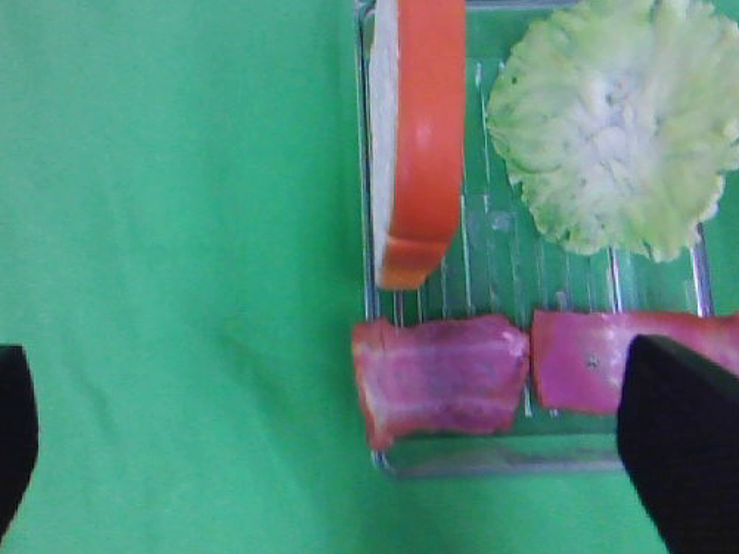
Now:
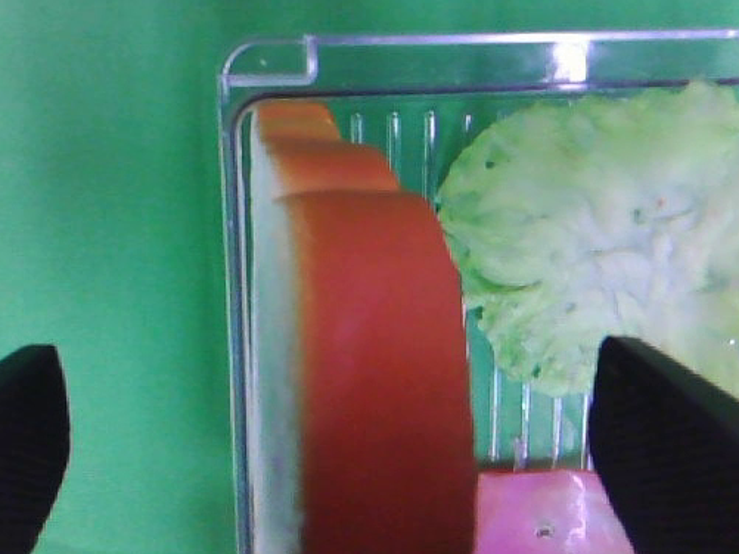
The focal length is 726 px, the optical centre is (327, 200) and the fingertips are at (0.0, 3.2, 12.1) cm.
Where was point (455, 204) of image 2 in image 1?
[496, 115]
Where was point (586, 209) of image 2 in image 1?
[578, 103]
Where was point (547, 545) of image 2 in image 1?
[595, 375]
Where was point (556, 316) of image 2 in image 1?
[575, 191]
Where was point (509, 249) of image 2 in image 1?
[535, 143]
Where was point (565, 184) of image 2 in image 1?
[561, 86]
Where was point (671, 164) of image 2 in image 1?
[618, 54]
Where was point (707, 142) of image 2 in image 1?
[633, 32]
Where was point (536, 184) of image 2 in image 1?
[544, 91]
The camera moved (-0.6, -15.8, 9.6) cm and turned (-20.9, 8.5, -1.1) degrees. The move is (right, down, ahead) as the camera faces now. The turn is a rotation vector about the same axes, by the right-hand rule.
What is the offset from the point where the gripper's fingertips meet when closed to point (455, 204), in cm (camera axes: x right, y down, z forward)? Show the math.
Same point in image 1: (496, 115)
Lens distortion: small
With the camera's turn undone = (496, 115) rotated by (20.9, -8.5, 1.1) degrees = (402, -171)
Disparity in y = -171 − 204 = -375 px
Pixels from centre = -171 − 200 = -371 px
Depth = (focal length × move down − pixels from centre × move ahead) / disparity = (726 × (-15.8) − (-371) × 9.6) / (-375) = (-11470.8 − (-3561.6)) / (-375) = -7909.2 / (-375) = 21.1 cm
Right of the camera = (x − centre x) × depth / focal length = (455 − 327) × 21.1 / 726 = 3.7 cm
Down from the camera = (y − centre y) × depth / focal length = (204 − 200) × 21.1 / 726 = 0.1 cm
From the fingertips = (right, down, depth) − fingertips = (3.7, 0.1, 21.1) − (0.0, 3.2, 12.1) = (3.7, -3.1, 9.0) cm
Would the fingertips close on that exact spot? no
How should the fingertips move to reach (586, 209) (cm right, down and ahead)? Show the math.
Same point in image 1: (578, 103)
Lens distortion: small
With the camera's turn undone = (578, 103) rotated by (20.9, -8.5, 1.1) degrees = (489, -179)
Disparity in y = -179 − 209 = -388 px
Pixels from centre = -179 − 200 = -379 px
Depth = (focal length × move down − pixels from centre × move ahead) / disparity = (726 × (-15.8) − (-379) × 9.6) / (-388) = (-11470.8 − (-3638.4)) / (-388) = -7832.4 / (-388) = 20.2 cm
Right of the camera = (x − centre x) × depth / focal length = (586 − 327) × 20.2 / 726 = 7.2 cm
Down from the camera = (y − centre y) × depth / focal length = (209 − 200) × 20.2 / 726 = 0.3 cm
From the fingertips = (right, down, depth) − fingertips = (7.2, 0.3, 20.2) − (0.0, 3.2, 12.1) = (7.2, -2.9, 8.1) cm
Would the fingertips close on that exact spot? no
